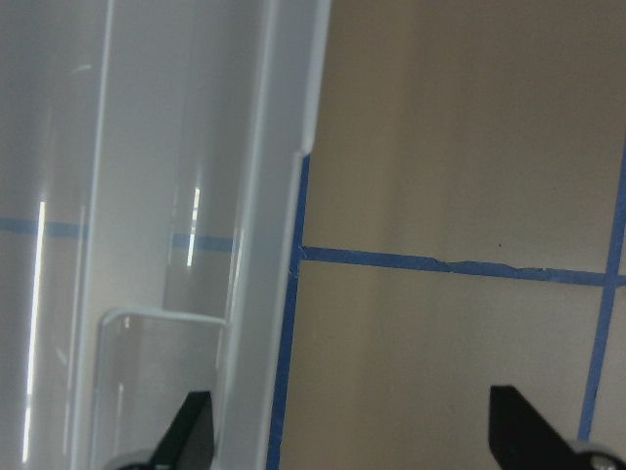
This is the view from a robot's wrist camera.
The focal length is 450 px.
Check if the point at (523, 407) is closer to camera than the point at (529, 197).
Yes
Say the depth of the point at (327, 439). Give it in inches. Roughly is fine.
14 in
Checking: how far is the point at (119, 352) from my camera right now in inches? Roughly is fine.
13 in
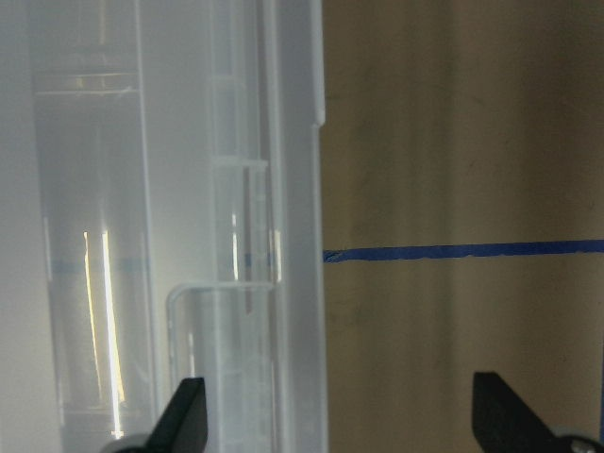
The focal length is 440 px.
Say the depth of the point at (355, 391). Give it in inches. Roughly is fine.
14 in
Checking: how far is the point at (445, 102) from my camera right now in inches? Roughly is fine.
13 in
